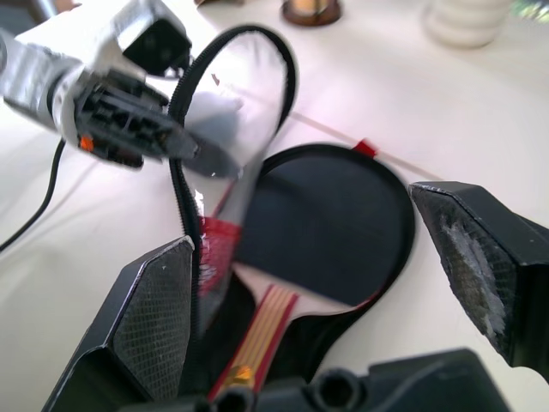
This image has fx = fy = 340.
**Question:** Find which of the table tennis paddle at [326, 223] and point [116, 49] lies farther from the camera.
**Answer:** table tennis paddle at [326, 223]

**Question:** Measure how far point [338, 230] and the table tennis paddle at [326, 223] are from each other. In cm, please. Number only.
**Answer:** 1.3

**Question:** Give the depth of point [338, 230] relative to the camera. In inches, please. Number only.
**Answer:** 12.3

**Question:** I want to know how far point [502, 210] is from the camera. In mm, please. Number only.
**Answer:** 69

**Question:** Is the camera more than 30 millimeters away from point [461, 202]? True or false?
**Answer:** true

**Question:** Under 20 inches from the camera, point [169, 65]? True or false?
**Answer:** true

